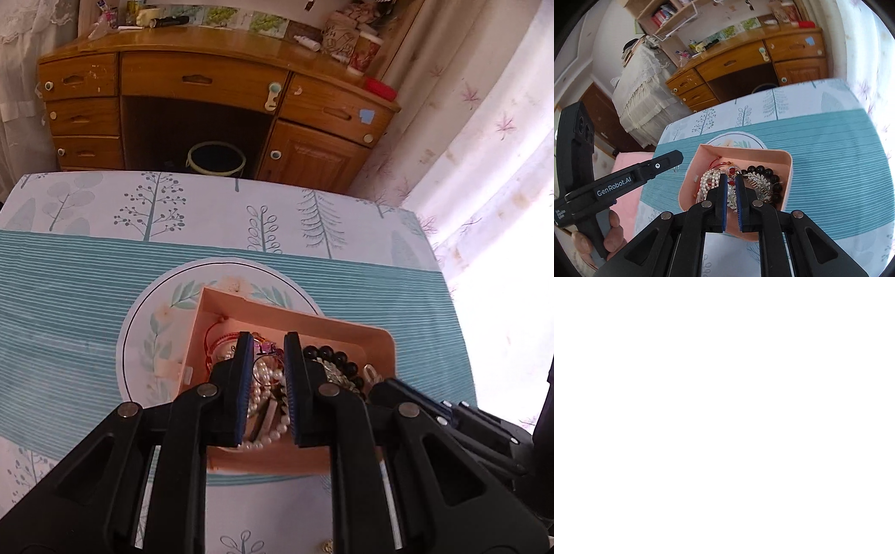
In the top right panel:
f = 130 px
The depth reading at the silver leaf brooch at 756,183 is 0.196m.
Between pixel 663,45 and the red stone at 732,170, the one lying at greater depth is pixel 663,45.
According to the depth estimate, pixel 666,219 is 0.061m from the camera.
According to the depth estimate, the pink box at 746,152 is 0.213m from the camera.
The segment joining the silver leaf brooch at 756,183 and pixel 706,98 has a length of 0.971m.
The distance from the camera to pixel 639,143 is 2.081m.
